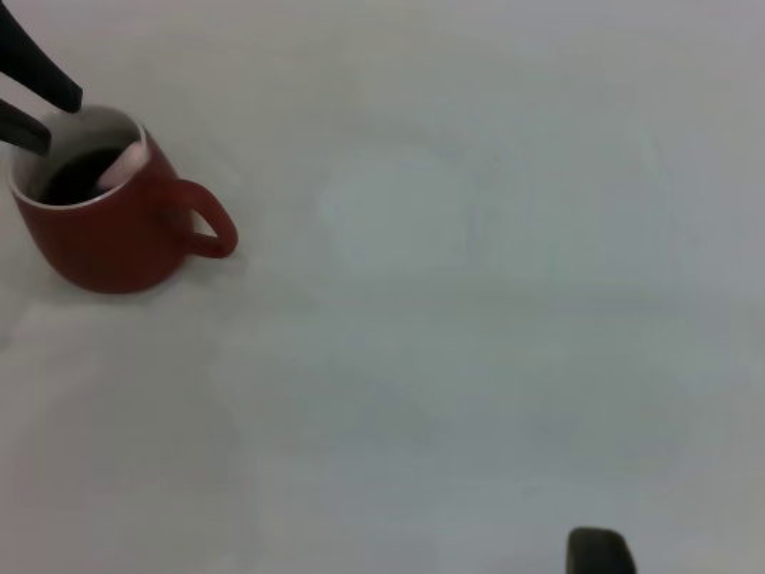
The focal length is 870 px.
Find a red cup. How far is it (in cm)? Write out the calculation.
Location: (122, 242)
Endpoints: (55, 269), (165, 159)
Apparent size = sqrt((165 - 55)^2 + (269 - 159)^2) = 156 px
Actual size ≈ 10.2 cm
Depth = focal length * actual size / apparent size = 870 * 10.2 / 156 = 56.9 cm
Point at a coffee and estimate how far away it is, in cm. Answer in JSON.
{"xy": [74, 184], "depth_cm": 56.6}
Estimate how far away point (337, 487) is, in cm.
50.7
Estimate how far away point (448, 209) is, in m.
0.608
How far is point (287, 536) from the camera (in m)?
0.493
